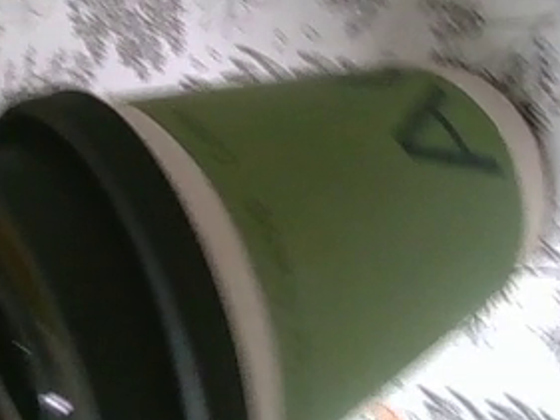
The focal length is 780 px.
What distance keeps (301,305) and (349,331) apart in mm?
13

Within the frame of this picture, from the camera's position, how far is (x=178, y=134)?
0.129 meters

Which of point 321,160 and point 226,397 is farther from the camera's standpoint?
point 321,160

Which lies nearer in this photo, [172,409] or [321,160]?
[172,409]

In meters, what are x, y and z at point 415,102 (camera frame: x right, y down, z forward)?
(0.028, -0.023, 0.166)

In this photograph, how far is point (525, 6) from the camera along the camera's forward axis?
0.598 ft

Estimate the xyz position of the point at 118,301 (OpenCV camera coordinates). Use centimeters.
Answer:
(-2.3, 1.3, 11.2)

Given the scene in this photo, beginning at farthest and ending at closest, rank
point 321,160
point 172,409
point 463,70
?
point 463,70, point 321,160, point 172,409

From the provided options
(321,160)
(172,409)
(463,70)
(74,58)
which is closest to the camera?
(172,409)

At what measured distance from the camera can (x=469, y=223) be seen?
0.160 m

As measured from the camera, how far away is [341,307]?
133 mm

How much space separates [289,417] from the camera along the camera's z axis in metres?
0.126

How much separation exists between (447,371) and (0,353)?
13.2 cm

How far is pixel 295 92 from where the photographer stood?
15.8 cm

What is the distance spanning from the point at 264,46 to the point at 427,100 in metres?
0.092

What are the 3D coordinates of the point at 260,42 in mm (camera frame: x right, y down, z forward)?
(-7, -54, 249)

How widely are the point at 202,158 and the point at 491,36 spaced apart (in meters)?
0.097

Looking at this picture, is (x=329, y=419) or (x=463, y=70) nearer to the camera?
(x=329, y=419)

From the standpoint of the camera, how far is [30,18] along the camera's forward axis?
0.358m

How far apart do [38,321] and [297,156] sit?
0.169 ft

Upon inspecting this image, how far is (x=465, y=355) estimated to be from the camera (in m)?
0.226

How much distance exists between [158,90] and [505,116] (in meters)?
0.154

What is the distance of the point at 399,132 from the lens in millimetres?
156
